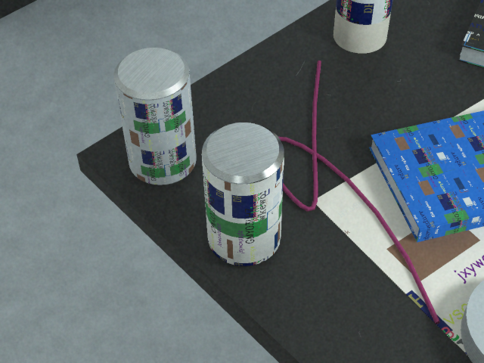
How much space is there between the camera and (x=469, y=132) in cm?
80.8

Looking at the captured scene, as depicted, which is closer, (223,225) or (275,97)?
(223,225)

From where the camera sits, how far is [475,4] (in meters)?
0.967

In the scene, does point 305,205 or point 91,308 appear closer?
point 305,205

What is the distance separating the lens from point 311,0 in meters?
2.365

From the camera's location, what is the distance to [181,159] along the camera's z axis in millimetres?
773

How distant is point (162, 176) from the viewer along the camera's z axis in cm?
78.0

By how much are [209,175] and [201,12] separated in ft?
5.736

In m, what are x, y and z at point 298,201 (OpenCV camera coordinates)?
(0.053, 0.019, 0.774)

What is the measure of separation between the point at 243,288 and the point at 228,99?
0.235 m

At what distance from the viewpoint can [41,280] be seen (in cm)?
176.3

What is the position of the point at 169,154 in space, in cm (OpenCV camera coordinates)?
(-6.7, -2.5, 75.9)

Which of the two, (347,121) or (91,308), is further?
(91,308)

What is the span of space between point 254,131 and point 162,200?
6.01 inches

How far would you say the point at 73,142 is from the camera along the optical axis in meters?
2.019

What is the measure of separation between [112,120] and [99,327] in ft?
1.934

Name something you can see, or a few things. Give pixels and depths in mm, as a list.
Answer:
- can [243, 192]: 650 mm

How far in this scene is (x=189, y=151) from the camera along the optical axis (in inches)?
30.62
